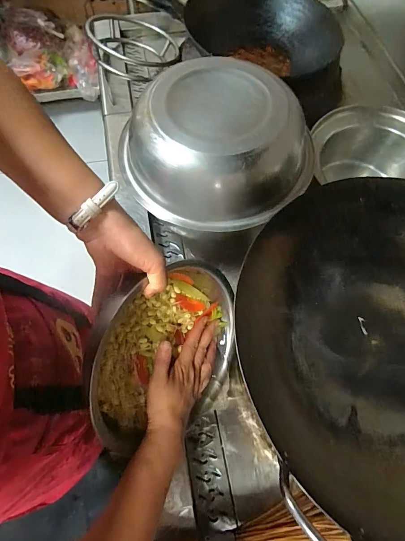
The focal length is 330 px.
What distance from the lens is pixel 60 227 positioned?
1.806 m

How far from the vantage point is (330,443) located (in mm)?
435

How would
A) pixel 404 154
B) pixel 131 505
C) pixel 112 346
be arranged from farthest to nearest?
pixel 404 154 → pixel 112 346 → pixel 131 505

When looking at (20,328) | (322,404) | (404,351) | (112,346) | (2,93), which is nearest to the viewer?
(2,93)

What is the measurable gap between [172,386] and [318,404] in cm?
20.8

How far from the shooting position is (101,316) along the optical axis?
38.2cm

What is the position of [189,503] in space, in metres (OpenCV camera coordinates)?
(-0.018, 0.323, 0.464)

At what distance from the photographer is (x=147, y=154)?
1.671 ft

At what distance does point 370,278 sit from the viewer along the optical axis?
557 mm

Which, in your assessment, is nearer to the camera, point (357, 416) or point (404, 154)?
point (357, 416)

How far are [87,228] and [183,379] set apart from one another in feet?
0.760

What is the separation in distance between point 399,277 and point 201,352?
35.8 centimetres

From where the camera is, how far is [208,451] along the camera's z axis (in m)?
0.530

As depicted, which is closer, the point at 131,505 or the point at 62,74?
the point at 131,505

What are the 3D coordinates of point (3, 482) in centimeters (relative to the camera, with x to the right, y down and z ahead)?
(-20.7, 22.0, 34.6)

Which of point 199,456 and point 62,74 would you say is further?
point 62,74

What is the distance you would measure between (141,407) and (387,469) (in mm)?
332

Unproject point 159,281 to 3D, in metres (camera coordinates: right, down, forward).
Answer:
(-0.045, 0.011, 0.348)

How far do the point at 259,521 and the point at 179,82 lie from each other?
0.654m

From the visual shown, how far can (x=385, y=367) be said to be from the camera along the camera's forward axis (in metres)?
0.510

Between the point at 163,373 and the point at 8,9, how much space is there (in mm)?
1847

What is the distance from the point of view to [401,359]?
51.5 centimetres

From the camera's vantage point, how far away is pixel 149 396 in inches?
16.28
